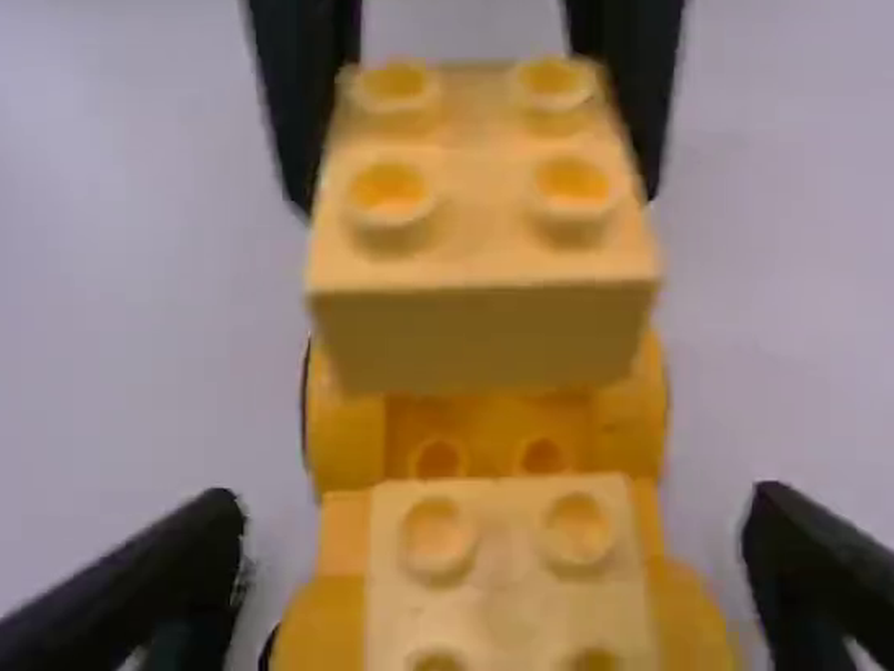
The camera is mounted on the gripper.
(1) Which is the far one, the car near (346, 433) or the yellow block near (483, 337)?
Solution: the car
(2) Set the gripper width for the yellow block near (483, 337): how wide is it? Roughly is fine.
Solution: 3 centimeters
